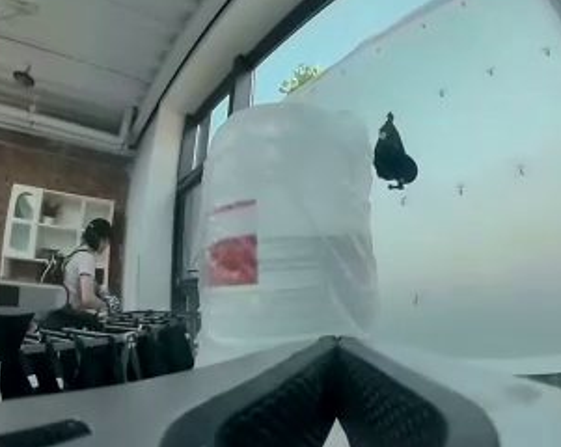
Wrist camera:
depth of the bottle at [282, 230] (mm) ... 324
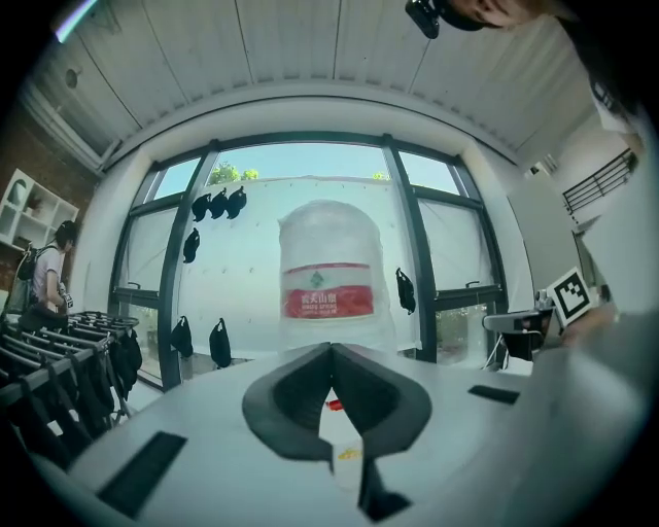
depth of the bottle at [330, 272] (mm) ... 286
